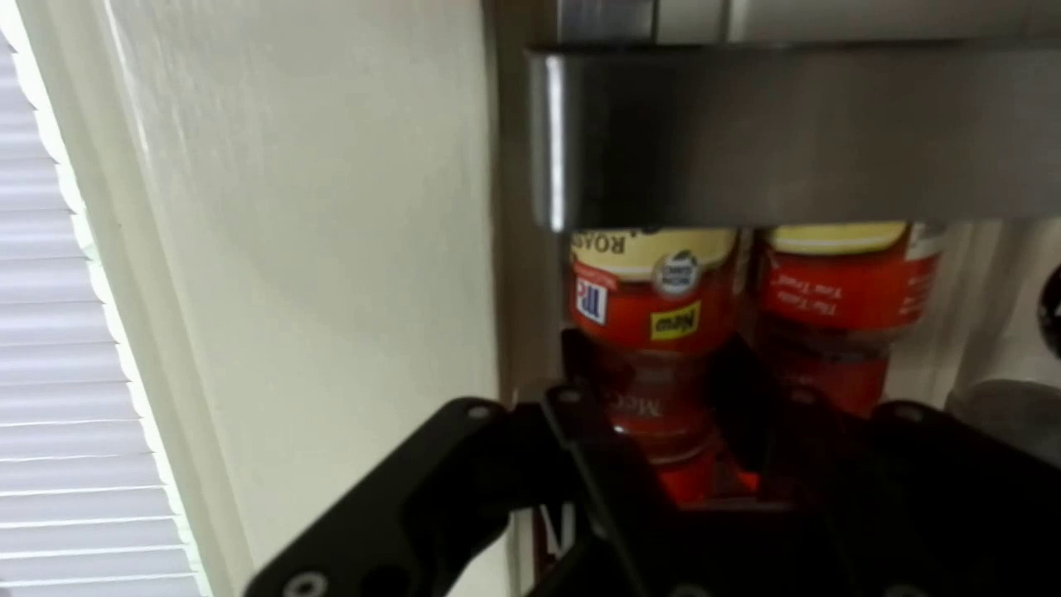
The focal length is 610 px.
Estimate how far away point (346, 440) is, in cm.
18.3
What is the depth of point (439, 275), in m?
0.160
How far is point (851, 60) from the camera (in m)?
0.084
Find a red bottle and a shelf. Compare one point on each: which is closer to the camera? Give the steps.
Red bottle: pixel (656, 303), depth ≈ 13.9 cm
Shelf: pixel (795, 138), depth ≈ 8.7 cm
Depths: 8.7 < 13.9
Closer: shelf
